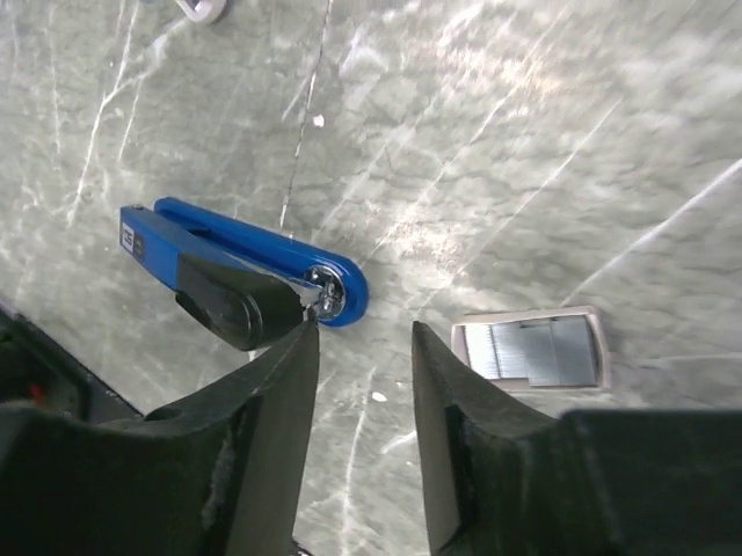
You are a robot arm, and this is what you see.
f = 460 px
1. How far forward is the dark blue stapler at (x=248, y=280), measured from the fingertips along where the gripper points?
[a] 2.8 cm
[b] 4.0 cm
[b]
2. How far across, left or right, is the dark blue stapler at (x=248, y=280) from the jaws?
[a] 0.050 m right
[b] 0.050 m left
[b]
